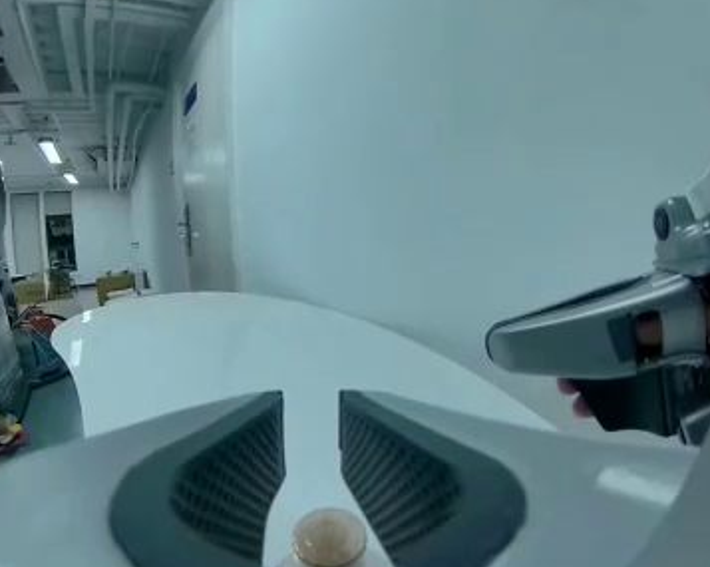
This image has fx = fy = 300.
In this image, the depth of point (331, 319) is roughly 26.3 in.
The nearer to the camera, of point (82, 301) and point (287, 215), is point (287, 215).
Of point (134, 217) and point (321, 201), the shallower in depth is point (321, 201).
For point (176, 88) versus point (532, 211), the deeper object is point (176, 88).
